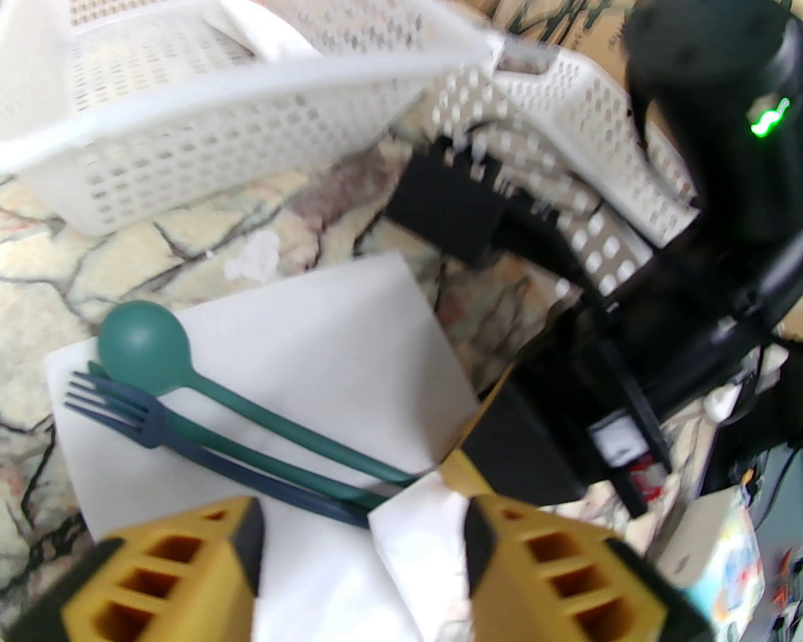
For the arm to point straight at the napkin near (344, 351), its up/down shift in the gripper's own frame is 0.028 m down.
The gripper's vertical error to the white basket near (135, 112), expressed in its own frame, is 0.089 m up.
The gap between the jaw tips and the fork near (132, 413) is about 0.110 m.
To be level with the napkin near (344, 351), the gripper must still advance 0.109 m.
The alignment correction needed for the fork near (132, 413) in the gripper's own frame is 0.090 m left and 0.026 m down.
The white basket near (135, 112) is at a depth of 0.103 m.
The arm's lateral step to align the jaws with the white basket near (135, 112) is 0.063 m left.
